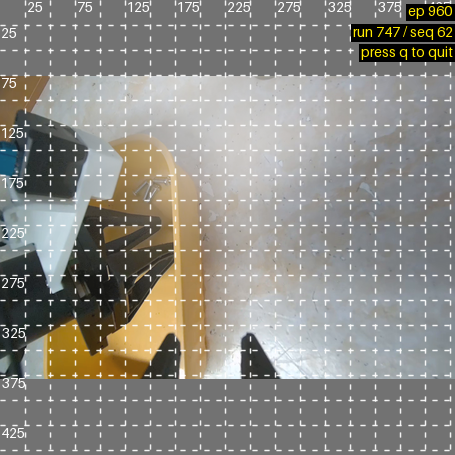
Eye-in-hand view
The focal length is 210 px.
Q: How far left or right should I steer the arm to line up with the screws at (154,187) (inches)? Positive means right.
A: -2.1
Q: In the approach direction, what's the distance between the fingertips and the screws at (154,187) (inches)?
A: 7.0
